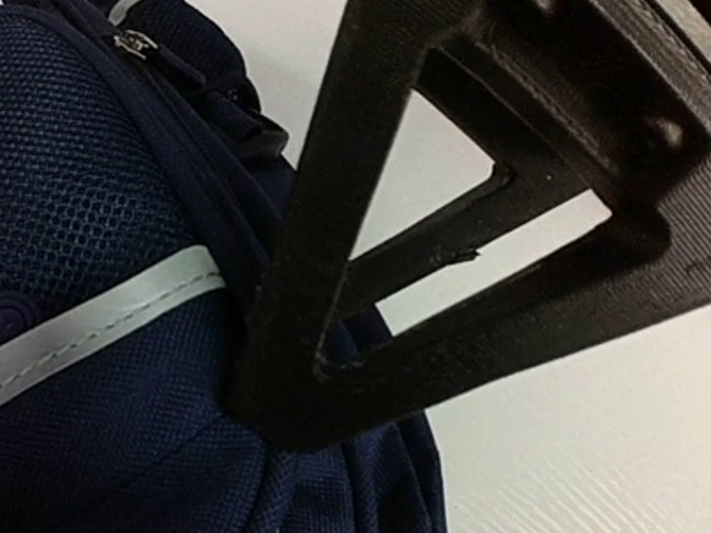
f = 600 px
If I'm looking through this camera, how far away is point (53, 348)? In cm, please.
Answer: 8.6
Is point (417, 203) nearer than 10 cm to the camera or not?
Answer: Nope.
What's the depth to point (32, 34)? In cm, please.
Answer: 12.2
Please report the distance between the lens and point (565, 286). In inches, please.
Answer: 3.0
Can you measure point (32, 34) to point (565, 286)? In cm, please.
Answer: 12.7
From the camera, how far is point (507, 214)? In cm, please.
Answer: 14.2
